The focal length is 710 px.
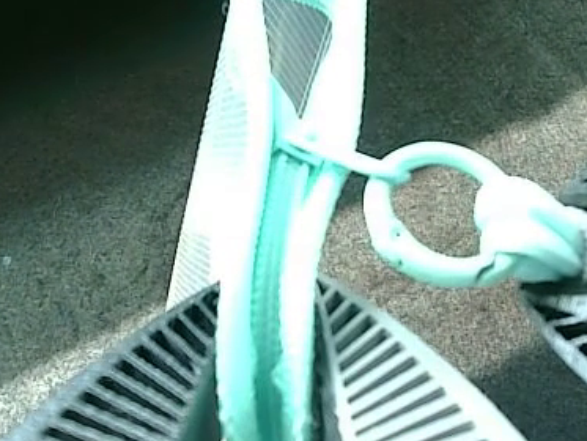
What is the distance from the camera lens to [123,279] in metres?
0.343

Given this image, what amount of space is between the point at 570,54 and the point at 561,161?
0.070 metres

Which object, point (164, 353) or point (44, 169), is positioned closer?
point (164, 353)

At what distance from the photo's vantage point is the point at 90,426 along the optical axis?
9.7 centimetres

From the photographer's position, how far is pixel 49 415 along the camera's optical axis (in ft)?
0.321

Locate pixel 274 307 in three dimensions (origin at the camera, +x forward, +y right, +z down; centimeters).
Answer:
(12.6, -0.3, 1.5)

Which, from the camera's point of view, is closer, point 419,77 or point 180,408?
point 180,408

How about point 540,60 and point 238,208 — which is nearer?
point 238,208

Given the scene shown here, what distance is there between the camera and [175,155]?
1.228 ft

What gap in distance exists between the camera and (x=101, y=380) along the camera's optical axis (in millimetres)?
106

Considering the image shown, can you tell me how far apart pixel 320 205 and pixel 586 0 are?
0.343m

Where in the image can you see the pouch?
[280, 109]

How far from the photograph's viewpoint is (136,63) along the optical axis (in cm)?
40.6

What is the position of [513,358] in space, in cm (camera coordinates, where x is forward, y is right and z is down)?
(32.2, 10.0, 6.2)

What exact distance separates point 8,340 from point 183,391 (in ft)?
0.837

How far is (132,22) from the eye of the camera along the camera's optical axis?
1.383 feet

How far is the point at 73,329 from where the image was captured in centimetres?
33.3

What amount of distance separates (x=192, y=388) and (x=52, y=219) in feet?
0.909
